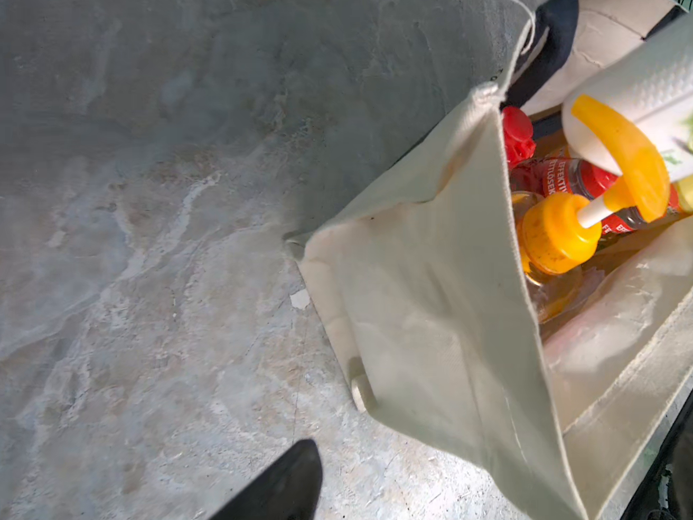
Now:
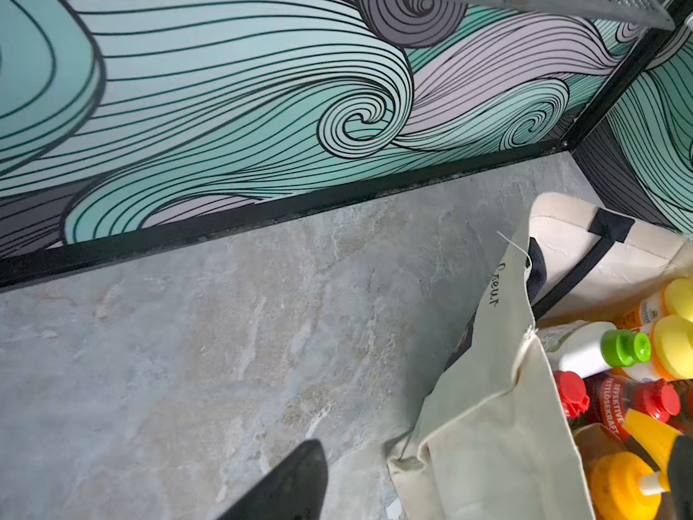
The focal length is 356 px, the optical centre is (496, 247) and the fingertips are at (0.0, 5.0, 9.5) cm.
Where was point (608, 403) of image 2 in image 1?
[551, 176]
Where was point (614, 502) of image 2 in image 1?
[545, 235]
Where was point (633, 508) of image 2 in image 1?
[569, 241]
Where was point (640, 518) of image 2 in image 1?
[578, 254]
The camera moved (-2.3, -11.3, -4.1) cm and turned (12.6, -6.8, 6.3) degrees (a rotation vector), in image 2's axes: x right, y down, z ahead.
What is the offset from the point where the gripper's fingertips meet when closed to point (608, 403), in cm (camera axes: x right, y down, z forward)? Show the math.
In image 1: (551, 176)
Lens distortion: small, but non-square pixels can throw off triangulation
Depth by eye ~ 29.3 cm
Right of the camera ~ 9.2 cm
Down from the camera ~ 12.0 cm
From the fingertips = (right, down, depth) - fingertips = (9.2, 12.0, 29.3) - (0.0, 5.0, 9.5) = (9.2, 7.0, 19.8) cm
Between the fingers? no
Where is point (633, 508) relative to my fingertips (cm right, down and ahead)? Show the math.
In image 1: (569, 241)
Lens distortion: small, but non-square pixels can throw off triangulation
Depth by eye ~ 20.3 cm
Right of the camera ~ 7.8 cm
Down from the camera ~ 14.0 cm
From the fingertips = (right, down, depth) - fingertips = (7.8, 14.0, 20.3) - (0.0, 5.0, 9.5) = (7.8, 9.0, 10.8) cm
Between the fingers? no
